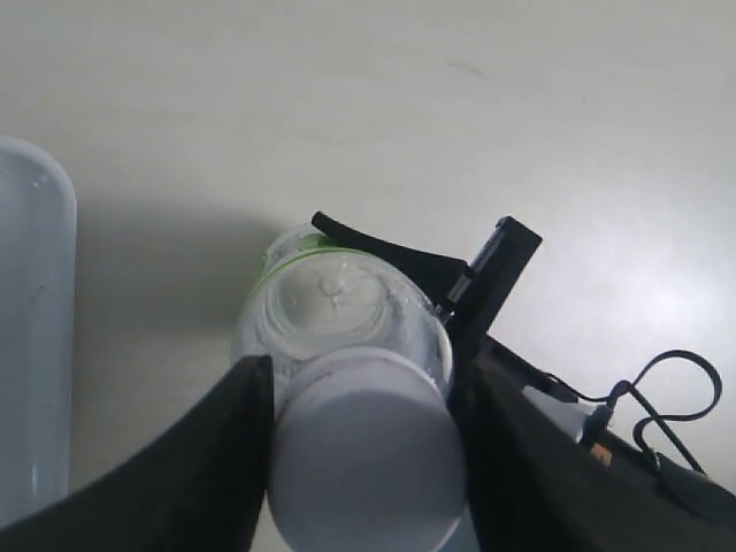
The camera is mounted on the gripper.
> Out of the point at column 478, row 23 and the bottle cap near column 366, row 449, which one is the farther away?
Checking the point at column 478, row 23 against the bottle cap near column 366, row 449, the farther from the camera turns out to be the point at column 478, row 23.
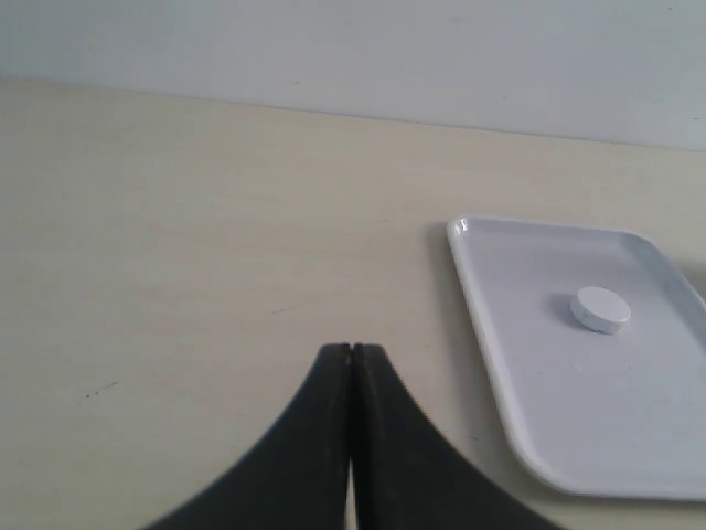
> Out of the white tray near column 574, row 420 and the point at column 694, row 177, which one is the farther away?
Checking the white tray near column 574, row 420 against the point at column 694, row 177, the farther from the camera turns out to be the point at column 694, row 177.
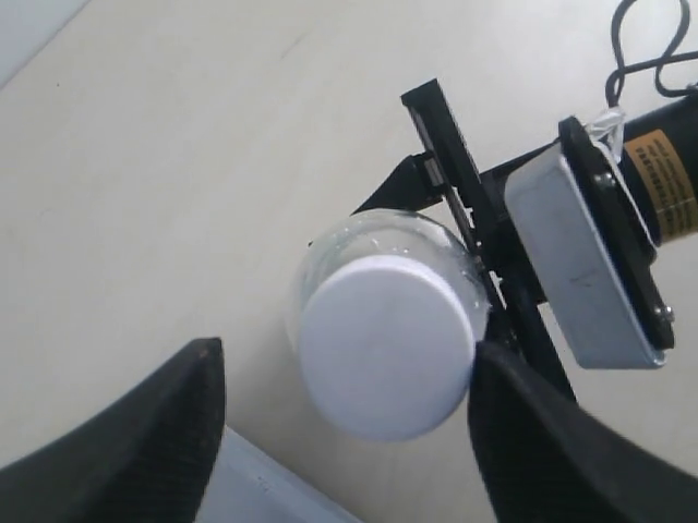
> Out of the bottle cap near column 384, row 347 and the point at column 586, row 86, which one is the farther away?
Checking the bottle cap near column 384, row 347 against the point at column 586, row 86, the farther from the camera turns out to be the point at column 586, row 86.
